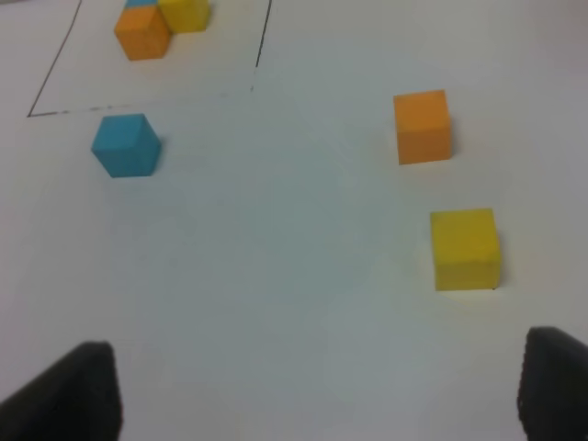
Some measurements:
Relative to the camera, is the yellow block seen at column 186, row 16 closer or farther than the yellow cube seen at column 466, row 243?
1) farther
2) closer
1)
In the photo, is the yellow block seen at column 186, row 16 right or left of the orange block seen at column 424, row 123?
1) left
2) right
1)
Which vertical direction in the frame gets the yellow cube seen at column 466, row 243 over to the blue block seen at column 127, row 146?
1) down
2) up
2)
